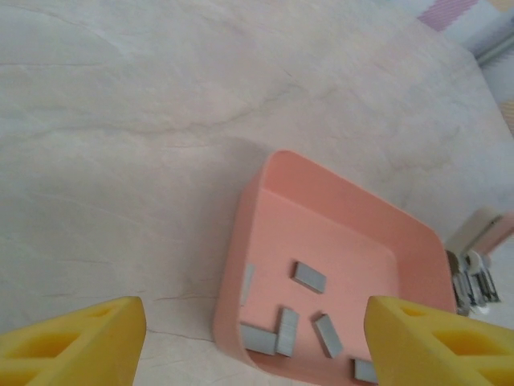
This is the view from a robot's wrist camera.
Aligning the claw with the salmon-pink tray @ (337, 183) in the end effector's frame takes 6 centimeters right and 2 centimeters down.
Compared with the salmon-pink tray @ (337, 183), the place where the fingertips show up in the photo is lower.
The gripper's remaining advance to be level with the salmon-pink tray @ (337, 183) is 14 centimeters.
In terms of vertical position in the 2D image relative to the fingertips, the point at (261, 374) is further down.
